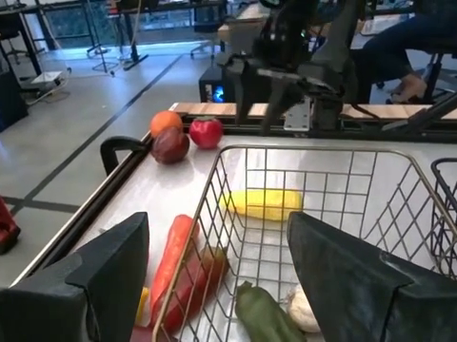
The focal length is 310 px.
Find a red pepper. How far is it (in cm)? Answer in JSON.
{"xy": [179, 232], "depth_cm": 41.1}
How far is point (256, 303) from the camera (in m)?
0.311
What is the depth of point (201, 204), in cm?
32.1
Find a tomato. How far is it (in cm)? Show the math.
Location: (207, 127)
Opposite edges: (189, 133), (222, 133)
Apparent size = 222 - 189 = 33 px
Physical size ~ 6.6 cm
Distance from the camera = focal length * physical size / apparent size = 310 * 6.6 / 33 = 62.0 cm
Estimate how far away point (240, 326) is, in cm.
32.9
